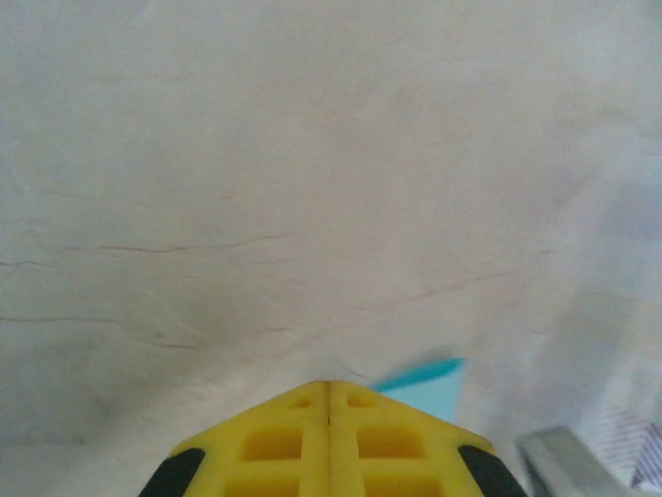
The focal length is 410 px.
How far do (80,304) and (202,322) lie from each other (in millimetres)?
27

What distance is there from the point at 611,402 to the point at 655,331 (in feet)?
0.374

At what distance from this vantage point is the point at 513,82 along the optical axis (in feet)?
0.515

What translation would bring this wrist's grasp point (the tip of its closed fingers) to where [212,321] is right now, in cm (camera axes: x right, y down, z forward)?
(-2.8, -1.8, 0.6)

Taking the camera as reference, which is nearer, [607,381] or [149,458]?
[149,458]

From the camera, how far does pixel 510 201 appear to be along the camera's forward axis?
175 millimetres

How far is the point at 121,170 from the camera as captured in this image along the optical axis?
79 millimetres

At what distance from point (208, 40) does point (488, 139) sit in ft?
0.368

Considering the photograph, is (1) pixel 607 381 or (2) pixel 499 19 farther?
(1) pixel 607 381

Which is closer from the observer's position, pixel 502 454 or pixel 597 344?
pixel 502 454

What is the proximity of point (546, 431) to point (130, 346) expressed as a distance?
178 millimetres

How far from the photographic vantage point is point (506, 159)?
0.166m

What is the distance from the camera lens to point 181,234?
90 mm

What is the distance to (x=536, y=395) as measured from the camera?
0.248 metres

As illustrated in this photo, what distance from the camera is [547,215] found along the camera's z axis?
7.93 inches

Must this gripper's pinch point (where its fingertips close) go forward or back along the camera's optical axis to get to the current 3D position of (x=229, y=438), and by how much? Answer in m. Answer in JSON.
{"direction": "back", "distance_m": 0.026}

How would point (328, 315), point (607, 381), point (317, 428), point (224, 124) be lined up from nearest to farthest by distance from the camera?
point (317, 428) < point (224, 124) < point (328, 315) < point (607, 381)

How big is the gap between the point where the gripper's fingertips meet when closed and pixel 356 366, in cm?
4.4

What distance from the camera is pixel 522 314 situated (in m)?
0.209

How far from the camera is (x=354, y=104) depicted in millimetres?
111

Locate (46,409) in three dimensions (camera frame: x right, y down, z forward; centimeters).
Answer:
(-5.6, 3.2, 8.0)

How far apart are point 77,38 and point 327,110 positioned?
57mm

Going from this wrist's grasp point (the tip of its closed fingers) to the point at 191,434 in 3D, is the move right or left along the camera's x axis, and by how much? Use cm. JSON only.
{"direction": "left", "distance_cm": 3.5}

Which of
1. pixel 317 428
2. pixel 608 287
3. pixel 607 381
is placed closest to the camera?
pixel 317 428

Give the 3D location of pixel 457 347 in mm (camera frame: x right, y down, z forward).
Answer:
(57, 42, 175)

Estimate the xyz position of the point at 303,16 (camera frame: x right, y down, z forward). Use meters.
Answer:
(-0.005, -0.056, 0.096)

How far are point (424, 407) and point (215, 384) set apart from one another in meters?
0.099
